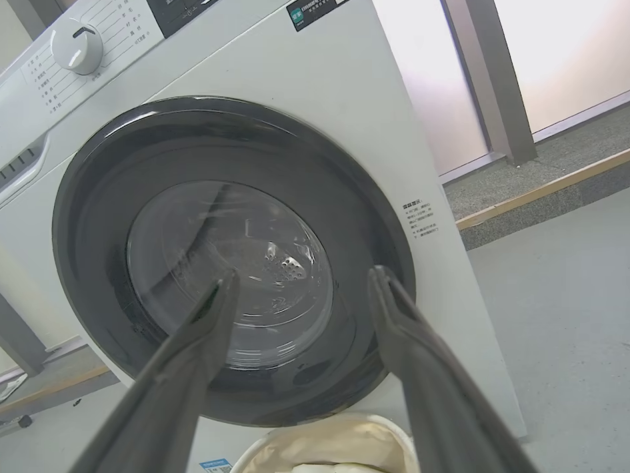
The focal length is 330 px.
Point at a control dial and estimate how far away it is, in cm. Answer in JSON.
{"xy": [77, 47], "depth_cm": 36.5}
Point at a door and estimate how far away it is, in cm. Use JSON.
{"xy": [99, 166], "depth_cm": 39.0}
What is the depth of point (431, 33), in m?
1.123
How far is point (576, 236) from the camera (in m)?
0.879
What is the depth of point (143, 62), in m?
0.369
